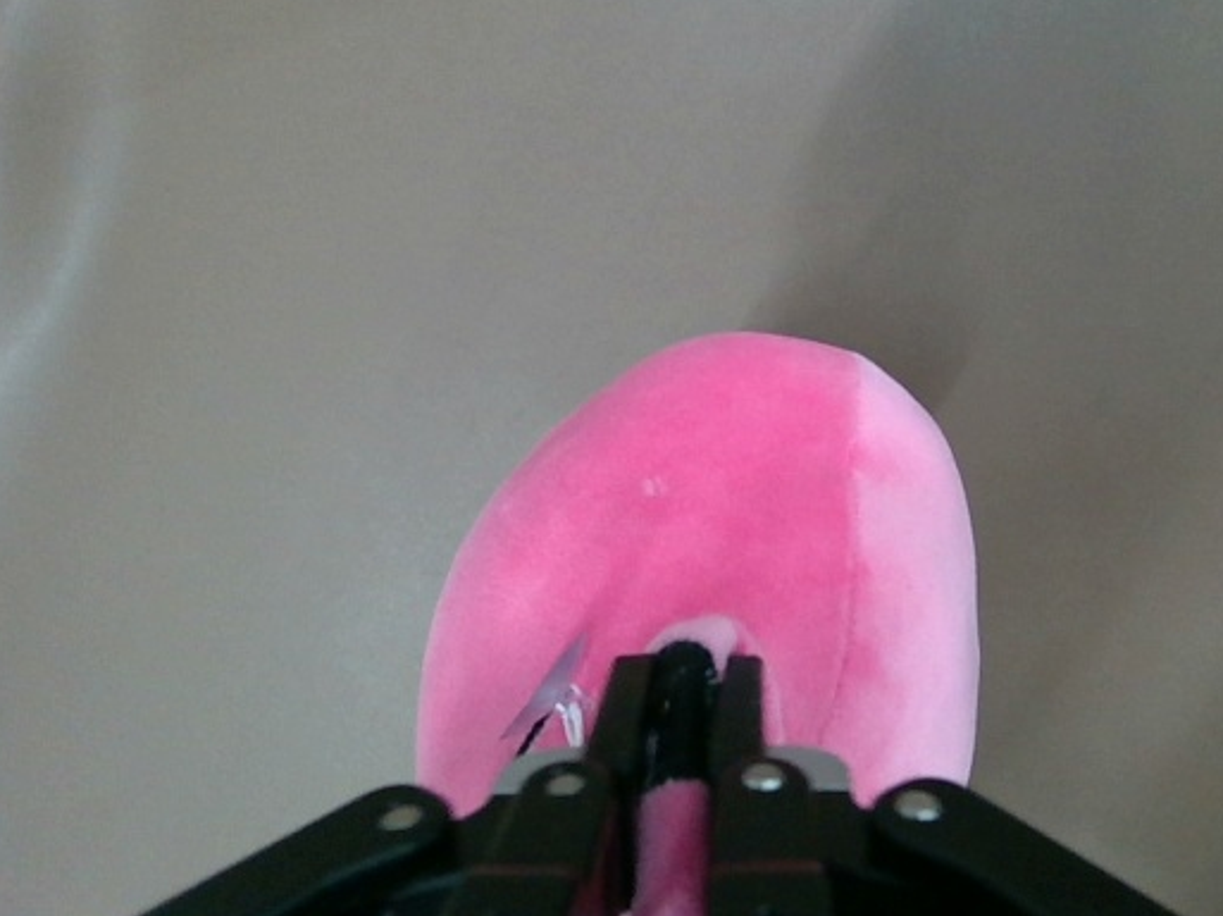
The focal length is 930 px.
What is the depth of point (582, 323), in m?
0.538
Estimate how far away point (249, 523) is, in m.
0.582
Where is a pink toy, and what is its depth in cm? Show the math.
Position in the image: (754, 497)
Edge pixels: (452, 577), (974, 564)
Span in pixels = √((974 - 452)² + (577 - 564)²) = 522 px
Actual span ≈ 10.9 cm
Distance from the camera = focal length · actual span / span in pixels = 930 · 10.9 / 522 = 19.4 cm
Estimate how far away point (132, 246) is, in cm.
53.6
